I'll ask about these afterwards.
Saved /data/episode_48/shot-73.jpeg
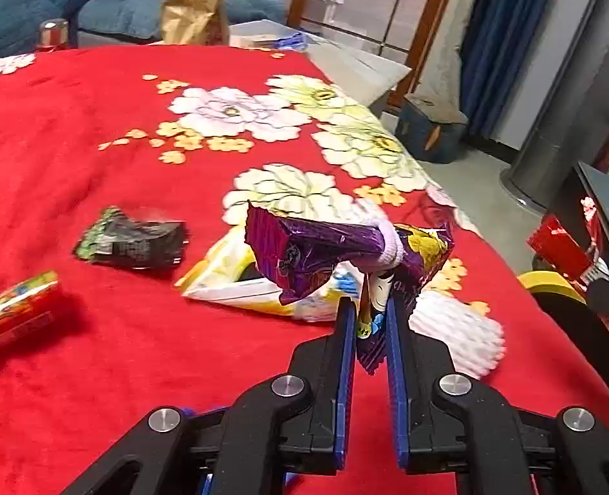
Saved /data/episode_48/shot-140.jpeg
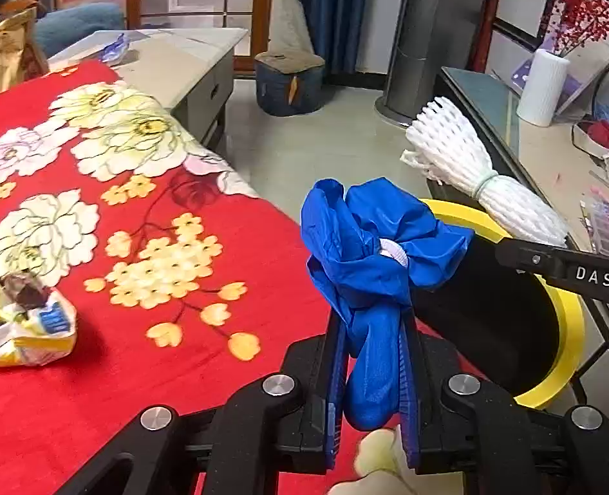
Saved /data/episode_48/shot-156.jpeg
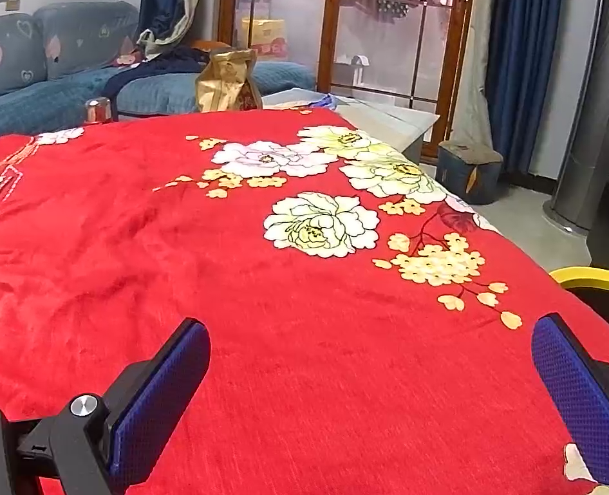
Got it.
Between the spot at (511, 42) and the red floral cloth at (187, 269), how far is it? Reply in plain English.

The vector from the red floral cloth at (187, 269) to the spot at (511, 42) has a length of 1.922 m.

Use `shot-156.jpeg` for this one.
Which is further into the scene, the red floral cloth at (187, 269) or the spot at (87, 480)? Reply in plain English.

Checking the red floral cloth at (187, 269) against the spot at (87, 480), the farther from the camera turns out to be the red floral cloth at (187, 269).

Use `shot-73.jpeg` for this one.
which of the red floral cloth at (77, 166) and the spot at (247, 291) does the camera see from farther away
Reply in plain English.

For the red floral cloth at (77, 166) versus the spot at (247, 291), the deeper object is the red floral cloth at (77, 166).

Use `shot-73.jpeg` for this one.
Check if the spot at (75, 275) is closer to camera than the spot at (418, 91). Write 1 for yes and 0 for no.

1

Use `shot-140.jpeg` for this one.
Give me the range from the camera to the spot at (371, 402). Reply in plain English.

The photo places the spot at (371, 402) at a depth of 0.088 m.

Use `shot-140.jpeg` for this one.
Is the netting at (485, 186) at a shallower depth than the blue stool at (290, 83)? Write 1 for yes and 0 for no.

1

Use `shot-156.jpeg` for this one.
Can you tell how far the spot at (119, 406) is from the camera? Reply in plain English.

Relative to the camera, the spot at (119, 406) sits at a depth of 0.076 m.

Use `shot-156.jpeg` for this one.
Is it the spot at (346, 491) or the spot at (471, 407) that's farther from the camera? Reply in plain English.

Of the spot at (346, 491) and the spot at (471, 407), the camera is farther from the spot at (471, 407).

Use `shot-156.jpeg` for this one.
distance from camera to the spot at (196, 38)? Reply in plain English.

Looking through the camera, the spot at (196, 38) is about 2.432 m away.

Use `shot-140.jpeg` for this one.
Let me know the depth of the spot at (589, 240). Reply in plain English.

The depth of the spot at (589, 240) is 0.526 m.

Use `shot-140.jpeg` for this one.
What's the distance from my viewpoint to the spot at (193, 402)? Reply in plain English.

The z-distance from the camera to the spot at (193, 402) is 0.194 m.

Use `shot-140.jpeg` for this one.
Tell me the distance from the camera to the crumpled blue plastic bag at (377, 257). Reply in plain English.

Relative to the camera, the crumpled blue plastic bag at (377, 257) sits at a depth of 0.099 m.

